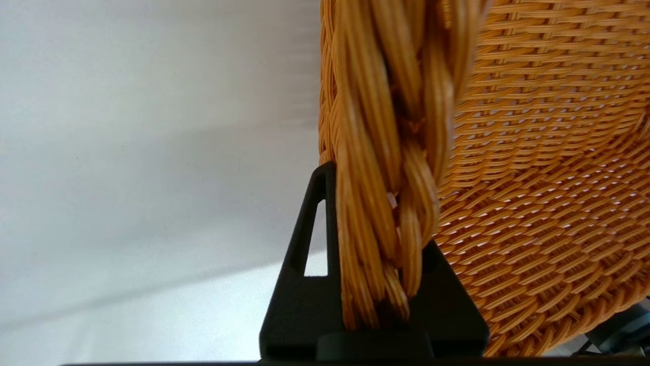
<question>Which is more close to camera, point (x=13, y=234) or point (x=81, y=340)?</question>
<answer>point (x=13, y=234)</answer>
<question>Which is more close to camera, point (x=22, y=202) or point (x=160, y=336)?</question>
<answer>point (x=22, y=202)</answer>
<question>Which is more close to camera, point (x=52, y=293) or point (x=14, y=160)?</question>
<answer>point (x=14, y=160)</answer>
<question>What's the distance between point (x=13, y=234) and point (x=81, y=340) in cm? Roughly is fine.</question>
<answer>roughly 10 centimeters</answer>
